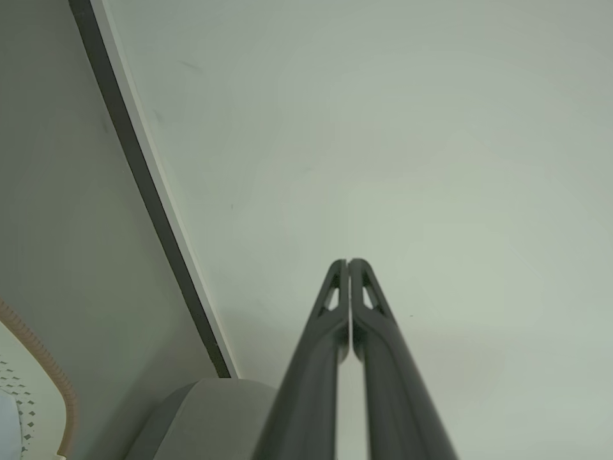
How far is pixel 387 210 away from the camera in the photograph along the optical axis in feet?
2.168

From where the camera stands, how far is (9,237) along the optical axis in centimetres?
47.4

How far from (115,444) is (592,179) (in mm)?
1078

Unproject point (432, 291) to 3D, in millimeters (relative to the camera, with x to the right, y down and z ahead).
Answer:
(312, 151, 737)

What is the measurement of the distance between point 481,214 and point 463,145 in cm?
15.7

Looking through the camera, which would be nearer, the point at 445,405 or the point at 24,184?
the point at 24,184

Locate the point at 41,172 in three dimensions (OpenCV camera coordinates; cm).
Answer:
(-41.6, -9.1, 52.5)

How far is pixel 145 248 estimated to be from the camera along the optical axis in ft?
2.449

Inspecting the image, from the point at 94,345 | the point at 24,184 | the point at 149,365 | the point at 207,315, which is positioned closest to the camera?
the point at 24,184

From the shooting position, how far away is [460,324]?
76.9 cm

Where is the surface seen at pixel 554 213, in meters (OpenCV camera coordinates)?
(0.520, -0.037, 0.594)

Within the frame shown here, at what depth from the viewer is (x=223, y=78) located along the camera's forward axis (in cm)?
59.6

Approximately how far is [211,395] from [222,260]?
30.3cm

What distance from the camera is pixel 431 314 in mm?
768

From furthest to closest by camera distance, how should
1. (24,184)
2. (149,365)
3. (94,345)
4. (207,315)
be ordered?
1. (207,315)
2. (149,365)
3. (94,345)
4. (24,184)

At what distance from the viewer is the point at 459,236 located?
659 mm

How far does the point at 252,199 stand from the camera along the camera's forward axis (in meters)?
0.699

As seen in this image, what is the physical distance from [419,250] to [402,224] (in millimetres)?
78

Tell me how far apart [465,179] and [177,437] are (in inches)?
29.83

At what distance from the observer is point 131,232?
0.709 metres

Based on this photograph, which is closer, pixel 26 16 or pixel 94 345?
pixel 26 16

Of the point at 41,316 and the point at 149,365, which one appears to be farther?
the point at 149,365

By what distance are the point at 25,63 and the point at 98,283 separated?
0.374 metres
